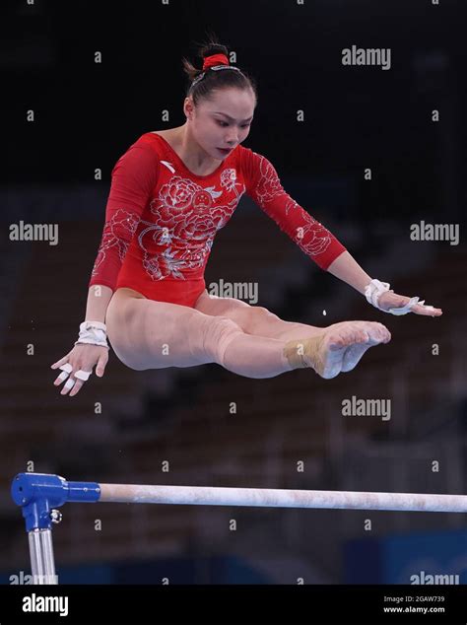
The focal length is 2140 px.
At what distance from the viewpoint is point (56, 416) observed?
12.1 m

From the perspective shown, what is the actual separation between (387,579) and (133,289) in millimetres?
3984

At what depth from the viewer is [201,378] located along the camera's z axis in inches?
494

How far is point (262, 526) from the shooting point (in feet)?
40.2

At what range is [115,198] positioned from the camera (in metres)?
7.74

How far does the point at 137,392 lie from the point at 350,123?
6.51 ft

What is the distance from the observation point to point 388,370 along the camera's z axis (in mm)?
12539

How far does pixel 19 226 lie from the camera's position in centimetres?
1181

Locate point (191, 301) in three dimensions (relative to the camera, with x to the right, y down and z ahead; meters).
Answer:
(-0.17, -0.05, 8.59)

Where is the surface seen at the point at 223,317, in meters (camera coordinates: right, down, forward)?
(-0.04, 0.02, 7.71)

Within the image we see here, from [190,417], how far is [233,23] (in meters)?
2.35

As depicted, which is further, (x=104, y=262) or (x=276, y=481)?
(x=276, y=481)

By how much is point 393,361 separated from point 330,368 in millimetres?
6117

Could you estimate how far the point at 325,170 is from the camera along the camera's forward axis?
1195 cm

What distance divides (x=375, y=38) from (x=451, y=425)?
226 cm

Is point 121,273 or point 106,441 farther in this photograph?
point 106,441

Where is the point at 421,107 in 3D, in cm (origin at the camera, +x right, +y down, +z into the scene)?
(105, -115, 1205)

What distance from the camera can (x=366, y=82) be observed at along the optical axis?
11.9 meters

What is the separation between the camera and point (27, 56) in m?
11.6

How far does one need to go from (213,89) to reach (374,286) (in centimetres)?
100

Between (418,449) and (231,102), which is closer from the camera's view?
(231,102)
